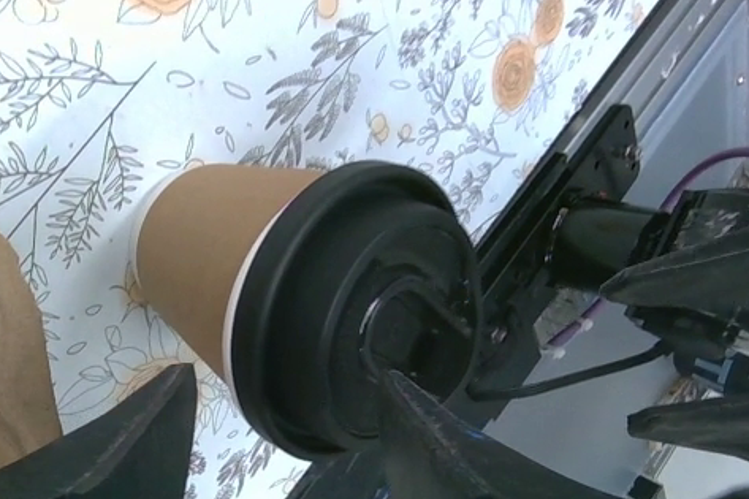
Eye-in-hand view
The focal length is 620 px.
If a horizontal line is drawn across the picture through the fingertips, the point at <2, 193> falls above it.
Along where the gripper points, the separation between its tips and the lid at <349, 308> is 0.6 in.
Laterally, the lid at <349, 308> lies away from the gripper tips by 0.6 in to the right.
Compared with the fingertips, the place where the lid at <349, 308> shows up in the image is higher.
